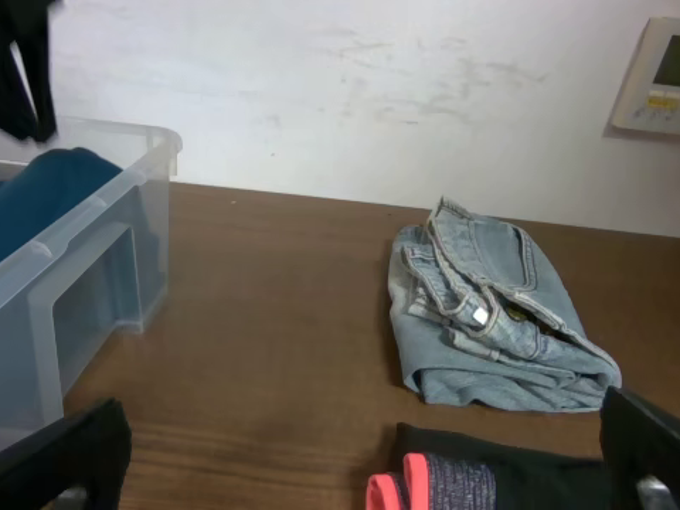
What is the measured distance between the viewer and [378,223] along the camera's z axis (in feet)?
1.876

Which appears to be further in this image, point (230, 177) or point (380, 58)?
point (230, 177)

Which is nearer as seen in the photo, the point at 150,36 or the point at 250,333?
the point at 250,333

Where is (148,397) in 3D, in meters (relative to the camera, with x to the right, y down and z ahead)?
(-0.125, 0.093, 0.300)

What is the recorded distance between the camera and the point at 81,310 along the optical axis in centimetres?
28.7

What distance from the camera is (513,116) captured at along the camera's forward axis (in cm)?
56.3

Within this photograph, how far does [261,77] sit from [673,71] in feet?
1.581

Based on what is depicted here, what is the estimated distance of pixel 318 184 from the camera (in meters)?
0.616

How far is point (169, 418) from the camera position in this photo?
288 millimetres

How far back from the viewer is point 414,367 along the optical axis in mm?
319

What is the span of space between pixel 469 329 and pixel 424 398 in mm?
58

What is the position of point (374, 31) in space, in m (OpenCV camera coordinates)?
(0.040, -0.256, 0.523)

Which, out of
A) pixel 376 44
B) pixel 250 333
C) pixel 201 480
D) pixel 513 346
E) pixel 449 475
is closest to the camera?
pixel 449 475

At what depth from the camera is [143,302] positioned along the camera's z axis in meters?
0.352

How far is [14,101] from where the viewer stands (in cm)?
25.4

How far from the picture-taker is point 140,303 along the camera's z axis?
1.138 feet

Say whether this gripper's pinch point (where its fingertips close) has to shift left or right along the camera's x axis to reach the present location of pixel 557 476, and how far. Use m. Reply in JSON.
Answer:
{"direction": "right", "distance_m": 0.118}

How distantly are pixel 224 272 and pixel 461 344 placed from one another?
23.1 centimetres

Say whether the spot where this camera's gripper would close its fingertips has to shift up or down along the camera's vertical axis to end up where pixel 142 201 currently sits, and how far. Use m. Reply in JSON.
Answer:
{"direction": "up", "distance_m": 0.070}

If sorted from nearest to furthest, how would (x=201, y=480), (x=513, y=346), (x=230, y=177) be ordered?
(x=201, y=480)
(x=513, y=346)
(x=230, y=177)

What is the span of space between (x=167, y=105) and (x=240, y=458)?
455mm

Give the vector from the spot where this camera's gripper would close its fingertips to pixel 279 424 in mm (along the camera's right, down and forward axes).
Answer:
(-39, 73, 199)

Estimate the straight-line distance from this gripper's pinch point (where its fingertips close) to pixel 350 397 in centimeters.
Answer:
23.5

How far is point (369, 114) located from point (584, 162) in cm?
28.6

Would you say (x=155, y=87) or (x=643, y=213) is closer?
(x=155, y=87)

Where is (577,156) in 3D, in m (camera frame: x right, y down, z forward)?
(0.305, -0.127, 0.584)

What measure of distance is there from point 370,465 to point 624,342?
279 millimetres
